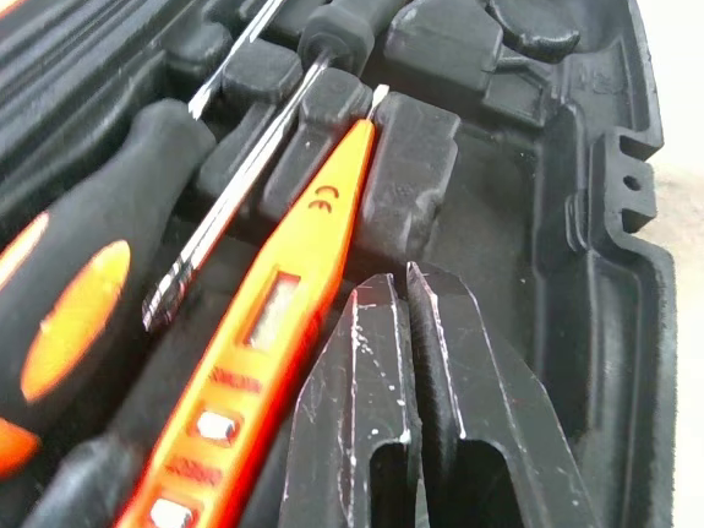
> What's the range from the camera to pixel (375, 251)?
10.9cm
> Compared with pixel (173, 305), is pixel (378, 93) farther from the camera? Return a boolean.
True
> Kindly provide the distance between pixel (468, 47) and pixel (378, 93).
3.8cm
> Which is further into the scene, pixel (468, 47) or pixel (71, 41)?
Pixel (468, 47)
